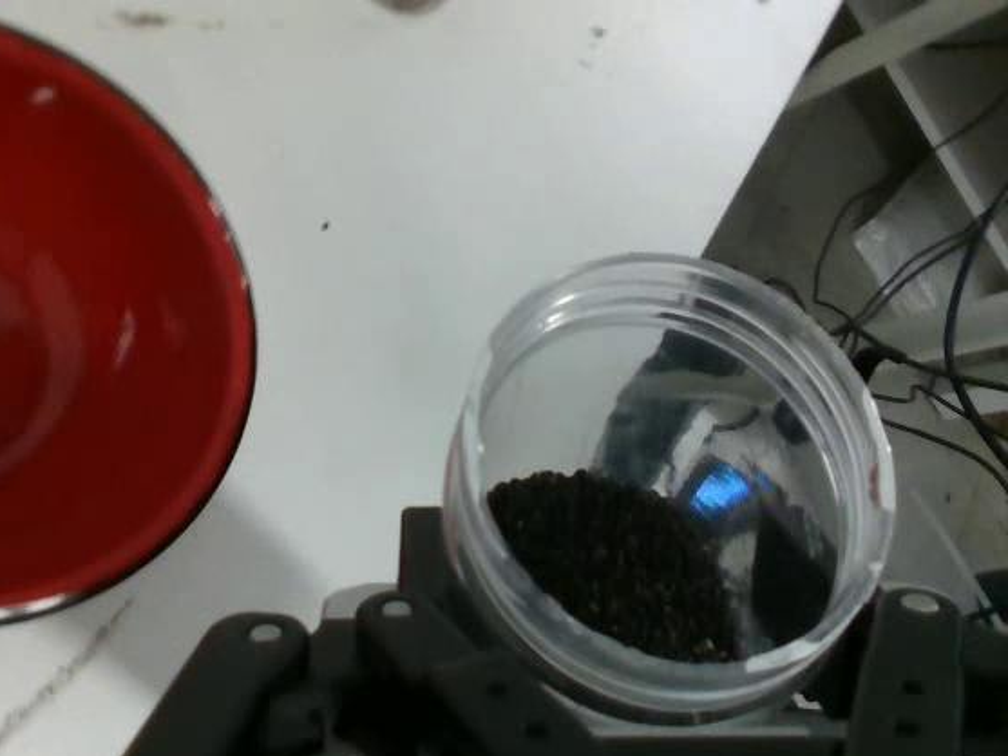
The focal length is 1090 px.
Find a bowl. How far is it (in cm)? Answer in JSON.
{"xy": [53, 333], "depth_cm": 33.0}
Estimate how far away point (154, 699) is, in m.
0.340
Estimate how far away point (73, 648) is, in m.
0.328
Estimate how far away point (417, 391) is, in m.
0.413
